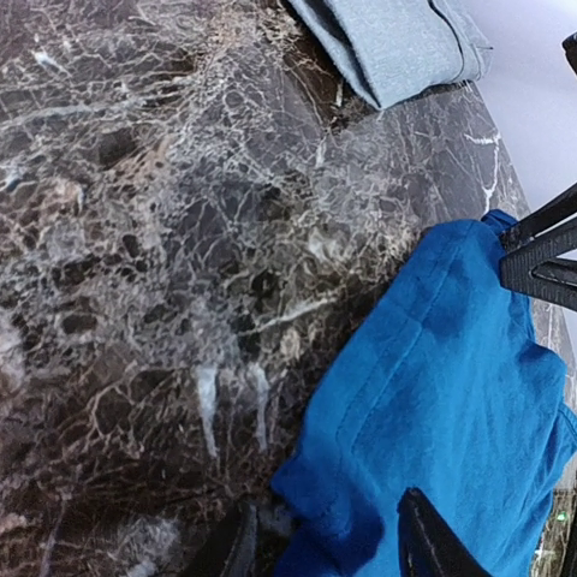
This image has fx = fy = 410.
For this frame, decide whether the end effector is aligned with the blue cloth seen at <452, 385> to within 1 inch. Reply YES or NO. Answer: NO
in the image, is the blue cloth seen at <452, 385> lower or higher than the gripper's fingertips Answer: higher
